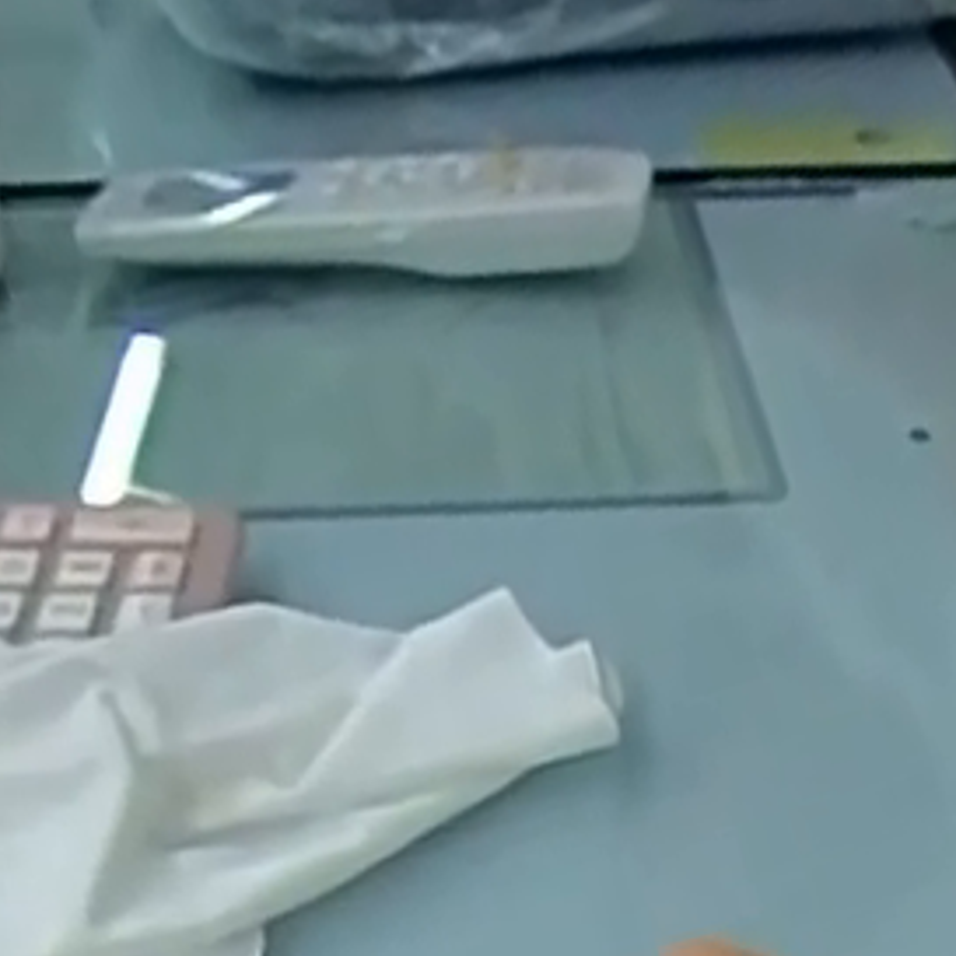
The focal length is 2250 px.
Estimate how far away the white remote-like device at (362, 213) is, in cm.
64.4
